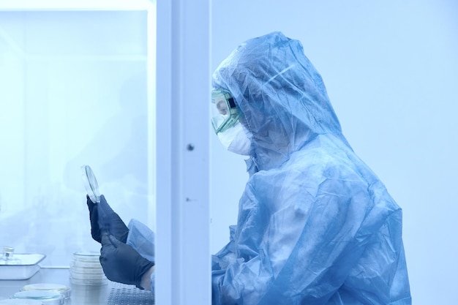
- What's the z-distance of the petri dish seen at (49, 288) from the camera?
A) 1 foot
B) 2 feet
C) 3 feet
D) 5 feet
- D)
